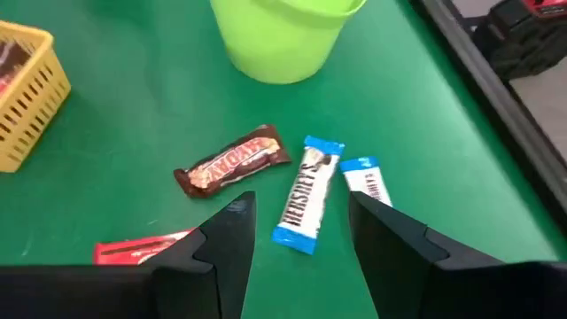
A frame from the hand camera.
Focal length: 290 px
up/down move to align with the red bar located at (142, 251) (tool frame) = down by 7.5 cm
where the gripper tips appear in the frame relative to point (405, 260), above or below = above
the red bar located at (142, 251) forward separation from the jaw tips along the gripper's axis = 6.6 cm
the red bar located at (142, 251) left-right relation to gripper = left
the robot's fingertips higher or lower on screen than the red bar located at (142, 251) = higher
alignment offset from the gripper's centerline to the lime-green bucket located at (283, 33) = left by 1.1 cm, up by 6.9 cm
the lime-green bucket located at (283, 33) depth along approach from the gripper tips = 13.6 cm
